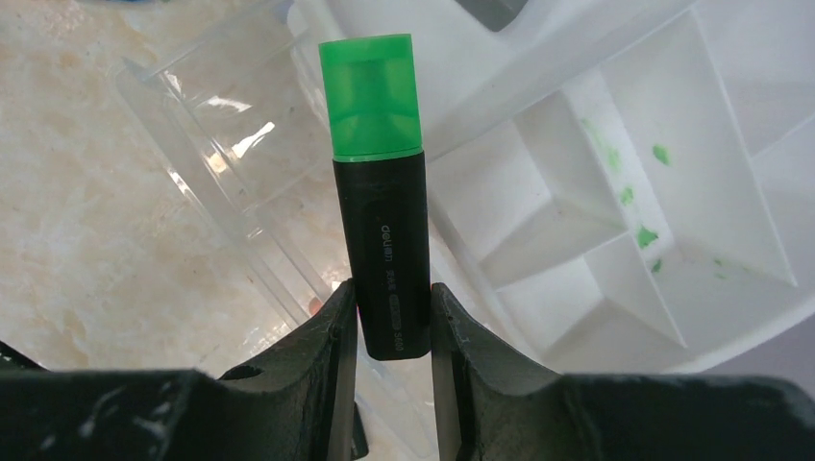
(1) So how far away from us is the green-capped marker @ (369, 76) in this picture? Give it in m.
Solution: 0.108
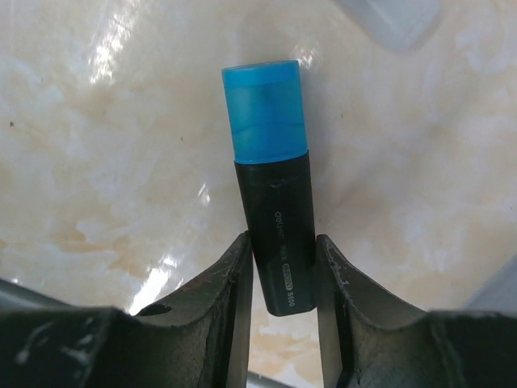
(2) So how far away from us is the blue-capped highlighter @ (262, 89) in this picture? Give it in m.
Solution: 0.115
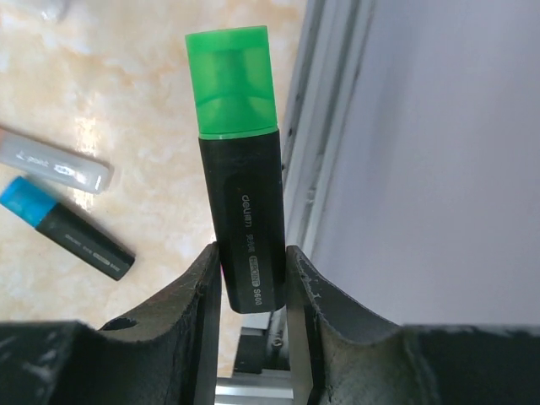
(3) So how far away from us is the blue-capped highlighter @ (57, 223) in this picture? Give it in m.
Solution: 0.271
